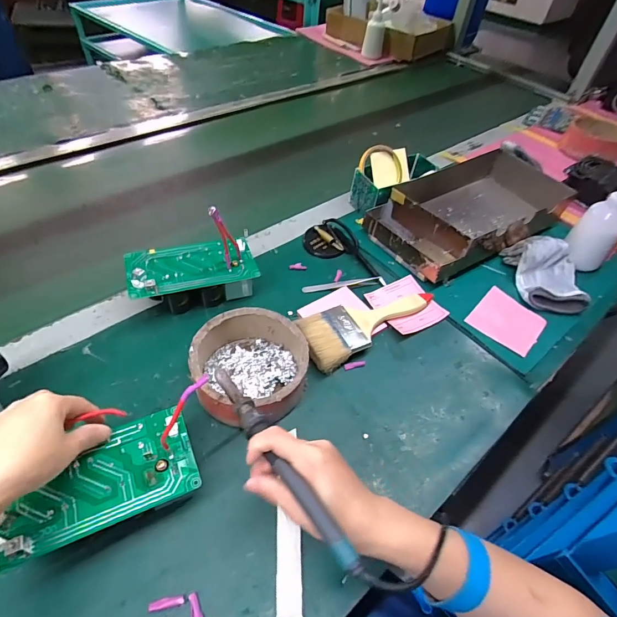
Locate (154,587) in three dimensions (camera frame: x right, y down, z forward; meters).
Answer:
(-0.124, 0.224, 0.300)

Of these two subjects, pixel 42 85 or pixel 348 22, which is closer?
pixel 42 85

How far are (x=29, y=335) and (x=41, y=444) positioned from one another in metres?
0.259

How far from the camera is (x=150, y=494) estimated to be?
11.94 inches

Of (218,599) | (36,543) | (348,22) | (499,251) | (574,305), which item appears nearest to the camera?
(36,543)

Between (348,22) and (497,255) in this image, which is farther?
(348,22)

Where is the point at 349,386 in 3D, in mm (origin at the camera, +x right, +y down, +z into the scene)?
(48, 91, 440)

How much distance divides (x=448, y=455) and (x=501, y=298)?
24.7cm

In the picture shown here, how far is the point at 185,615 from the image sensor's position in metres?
0.290

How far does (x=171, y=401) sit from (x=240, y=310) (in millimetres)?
124

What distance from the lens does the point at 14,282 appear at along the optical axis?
517 mm

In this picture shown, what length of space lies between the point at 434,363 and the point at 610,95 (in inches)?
41.83

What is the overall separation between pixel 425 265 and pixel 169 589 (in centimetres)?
46.6

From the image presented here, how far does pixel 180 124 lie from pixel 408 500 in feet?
2.800

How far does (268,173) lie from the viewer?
747 millimetres

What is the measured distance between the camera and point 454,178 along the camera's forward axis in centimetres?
68.9

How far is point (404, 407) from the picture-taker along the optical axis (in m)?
0.429

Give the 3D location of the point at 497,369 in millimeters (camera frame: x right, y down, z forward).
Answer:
(233, 76, 469)

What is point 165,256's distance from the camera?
48.0 centimetres

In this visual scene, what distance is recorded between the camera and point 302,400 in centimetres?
42.6

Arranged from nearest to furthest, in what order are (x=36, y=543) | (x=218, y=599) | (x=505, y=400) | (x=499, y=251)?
(x=36, y=543) → (x=218, y=599) → (x=505, y=400) → (x=499, y=251)

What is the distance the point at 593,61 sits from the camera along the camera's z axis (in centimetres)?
101.1

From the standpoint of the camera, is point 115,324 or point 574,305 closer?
point 115,324
